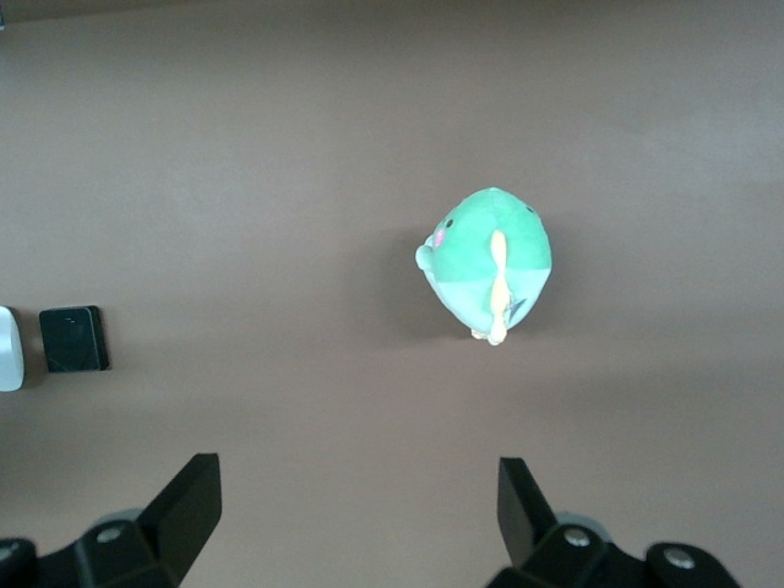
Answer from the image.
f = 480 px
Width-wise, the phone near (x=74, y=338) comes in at 0.078 m.
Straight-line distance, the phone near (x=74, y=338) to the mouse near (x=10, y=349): 0.080 m.
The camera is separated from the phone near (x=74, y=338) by 0.601 m.
